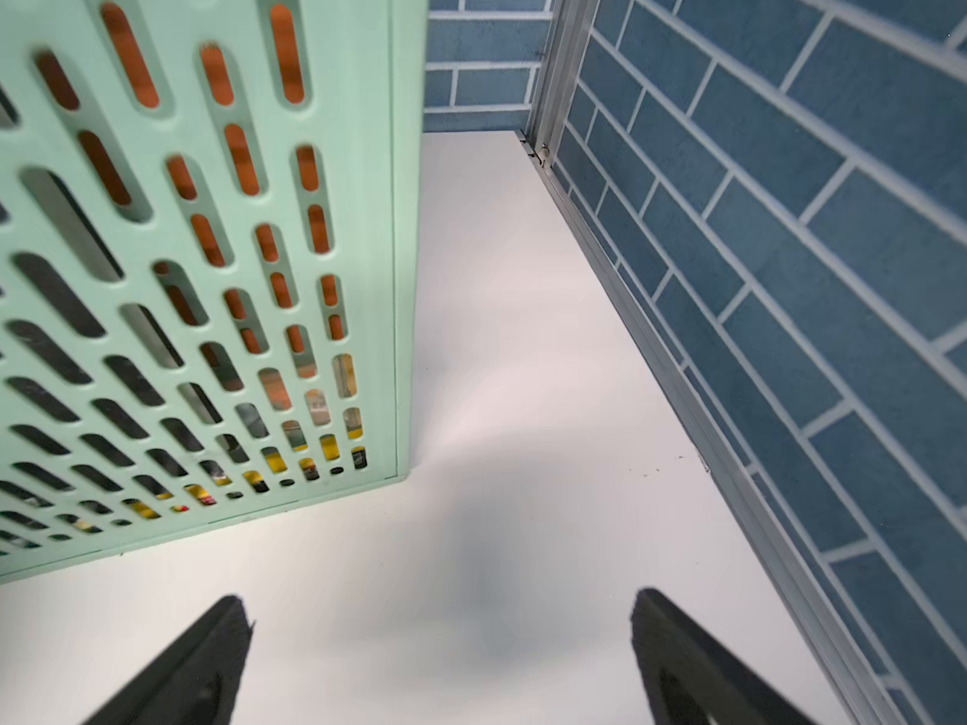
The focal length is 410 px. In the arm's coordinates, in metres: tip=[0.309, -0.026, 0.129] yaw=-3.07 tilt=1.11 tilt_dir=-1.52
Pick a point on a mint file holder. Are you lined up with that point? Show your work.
Mint file holder: at (106, 263)
Spot straight below the gripper: (417, 657)
Gap right in the image ≈ -0.079 m
Gap up in the image ≈ 0.060 m
Image right, in the arm's axes = (cos(yaw), sin(yaw)) = (cos(-3.07), sin(-3.07)) = (-0.997, -0.072)
Image up, in the arm's axes = (-sin(yaw), cos(yaw)) = (0.072, -0.997)
Move = gap right × image right + gap up × image up = -0.079 × (-0.997, -0.072) + 0.060 × (0.072, -0.997) = (0.083, -0.054) m
Goal = tip + move = (0.309, -0.026) + (0.083, -0.054) = (0.392, -0.080) m
Length of the move = √(0.083² + (-0.054)²) = 0.099 m
Lined up (within 0.02 m)? 0.099 ≥ 0.02, so no
